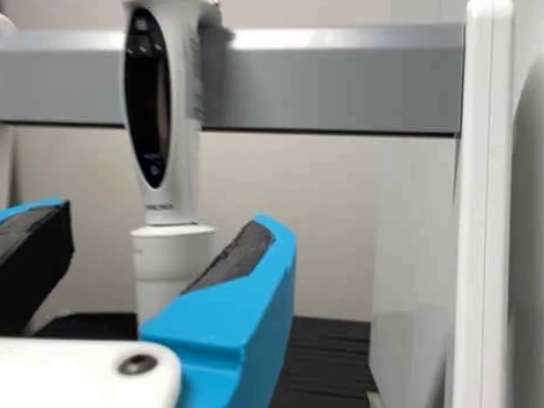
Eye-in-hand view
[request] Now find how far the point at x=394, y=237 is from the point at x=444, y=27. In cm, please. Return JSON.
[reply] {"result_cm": 27.2}
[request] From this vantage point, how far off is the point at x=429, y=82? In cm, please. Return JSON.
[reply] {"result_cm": 22.2}
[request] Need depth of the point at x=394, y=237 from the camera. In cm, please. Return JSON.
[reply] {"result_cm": 46.8}
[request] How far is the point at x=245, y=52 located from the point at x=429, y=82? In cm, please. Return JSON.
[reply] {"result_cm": 8.8}
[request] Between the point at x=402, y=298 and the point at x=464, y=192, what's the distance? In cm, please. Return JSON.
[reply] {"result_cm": 24.6}
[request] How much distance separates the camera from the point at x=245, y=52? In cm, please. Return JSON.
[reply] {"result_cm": 24.3}
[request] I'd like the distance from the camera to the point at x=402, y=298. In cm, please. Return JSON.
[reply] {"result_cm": 43.8}
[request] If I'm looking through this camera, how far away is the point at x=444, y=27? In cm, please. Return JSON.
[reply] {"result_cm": 22.3}
